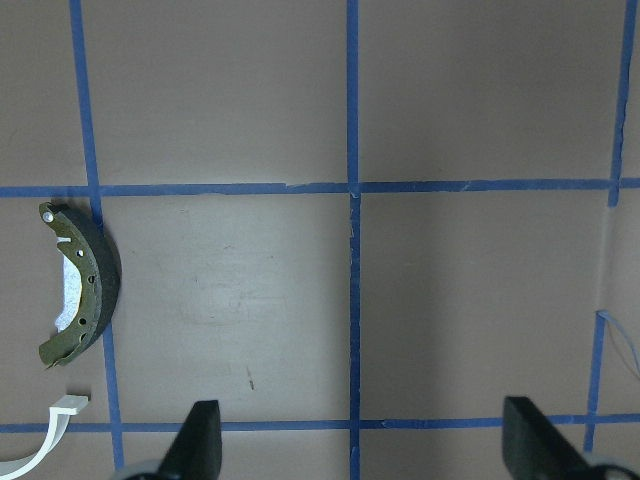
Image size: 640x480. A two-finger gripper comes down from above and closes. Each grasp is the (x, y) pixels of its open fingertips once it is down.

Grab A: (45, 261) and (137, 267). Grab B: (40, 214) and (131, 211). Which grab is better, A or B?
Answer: A

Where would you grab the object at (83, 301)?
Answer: [[56, 283], [127, 291]]

